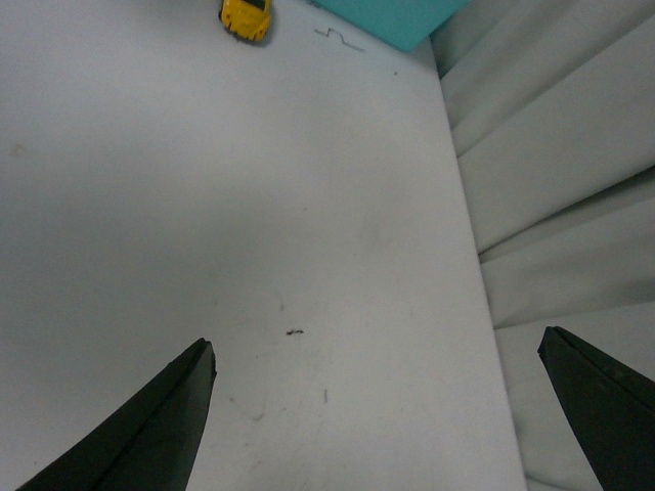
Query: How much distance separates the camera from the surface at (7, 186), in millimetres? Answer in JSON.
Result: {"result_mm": 245}
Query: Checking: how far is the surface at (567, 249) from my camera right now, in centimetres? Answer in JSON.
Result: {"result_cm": 35.6}
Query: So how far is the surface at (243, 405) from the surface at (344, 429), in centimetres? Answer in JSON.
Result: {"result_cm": 8.2}
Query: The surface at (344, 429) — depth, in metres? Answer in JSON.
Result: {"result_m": 0.303}
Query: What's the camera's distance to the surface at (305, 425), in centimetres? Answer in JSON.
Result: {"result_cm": 28.8}
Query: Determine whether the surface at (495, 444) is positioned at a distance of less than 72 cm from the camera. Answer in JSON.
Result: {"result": true}
